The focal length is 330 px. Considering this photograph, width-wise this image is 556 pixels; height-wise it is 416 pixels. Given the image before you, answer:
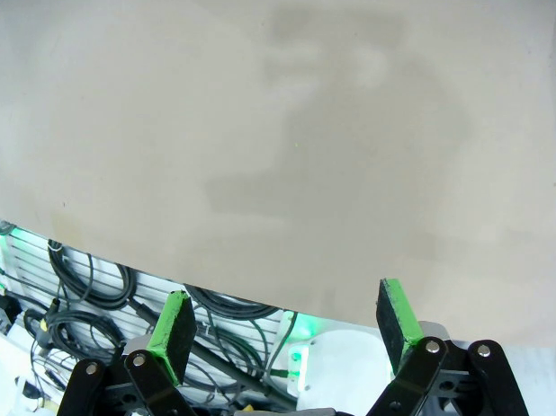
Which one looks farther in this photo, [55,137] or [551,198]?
[55,137]

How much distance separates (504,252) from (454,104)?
13.5 cm

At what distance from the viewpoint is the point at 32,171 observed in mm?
253

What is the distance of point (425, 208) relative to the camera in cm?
22.1

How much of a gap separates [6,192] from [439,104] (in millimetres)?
417

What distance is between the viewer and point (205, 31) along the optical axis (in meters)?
0.185

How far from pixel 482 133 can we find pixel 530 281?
0.530 ft

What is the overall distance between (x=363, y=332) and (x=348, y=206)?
31.6 cm

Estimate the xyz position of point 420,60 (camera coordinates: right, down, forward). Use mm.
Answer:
(88, -92, 175)

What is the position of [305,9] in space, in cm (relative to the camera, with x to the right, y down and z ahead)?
(1.6, -12.0, 17.1)

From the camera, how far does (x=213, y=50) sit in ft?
0.623

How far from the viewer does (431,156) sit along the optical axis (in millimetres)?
203

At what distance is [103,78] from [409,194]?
23.9 cm

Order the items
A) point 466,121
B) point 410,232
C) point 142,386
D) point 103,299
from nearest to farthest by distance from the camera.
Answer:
point 142,386 < point 466,121 < point 410,232 < point 103,299

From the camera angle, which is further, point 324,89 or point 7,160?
point 7,160

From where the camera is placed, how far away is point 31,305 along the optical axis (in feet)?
1.993

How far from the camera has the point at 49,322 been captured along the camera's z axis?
1.789 feet

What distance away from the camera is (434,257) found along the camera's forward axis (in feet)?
0.781

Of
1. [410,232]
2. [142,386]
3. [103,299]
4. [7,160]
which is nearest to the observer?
[142,386]

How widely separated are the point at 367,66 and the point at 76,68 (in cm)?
21.2

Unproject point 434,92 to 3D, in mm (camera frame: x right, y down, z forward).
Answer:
(99, -75, 183)

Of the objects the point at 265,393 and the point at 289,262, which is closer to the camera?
the point at 289,262

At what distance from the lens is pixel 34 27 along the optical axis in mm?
187
